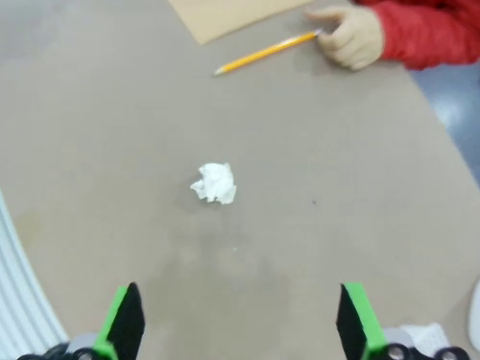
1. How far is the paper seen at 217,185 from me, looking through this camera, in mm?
approx. 376 mm
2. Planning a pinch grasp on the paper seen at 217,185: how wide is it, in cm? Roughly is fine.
approx. 5 cm
